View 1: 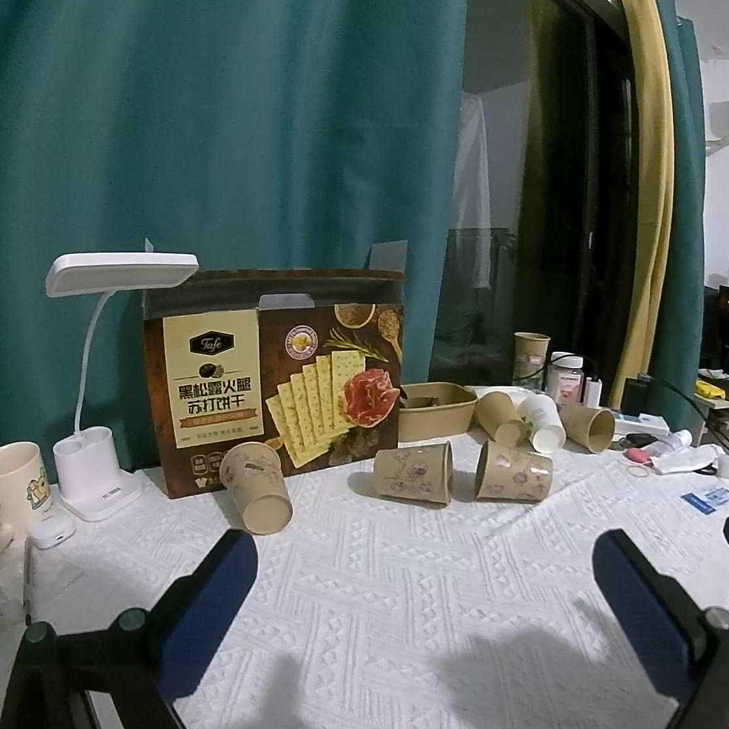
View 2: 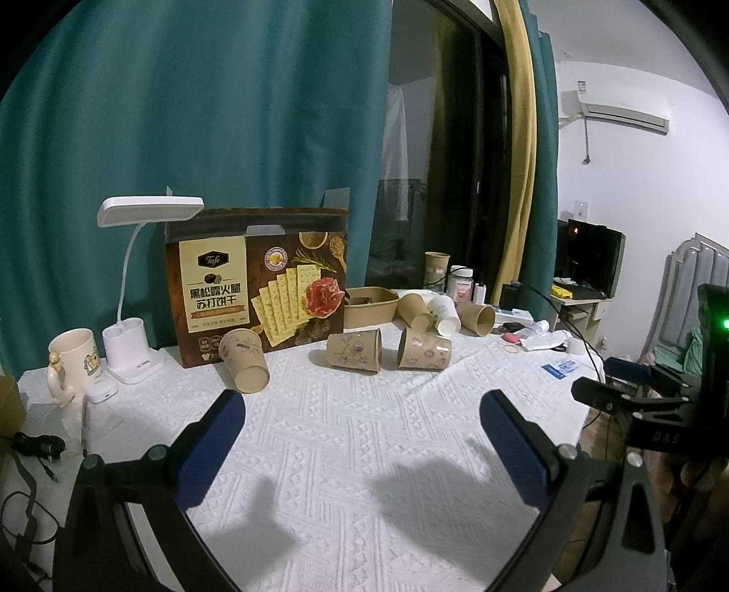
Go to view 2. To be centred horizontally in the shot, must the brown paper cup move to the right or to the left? right
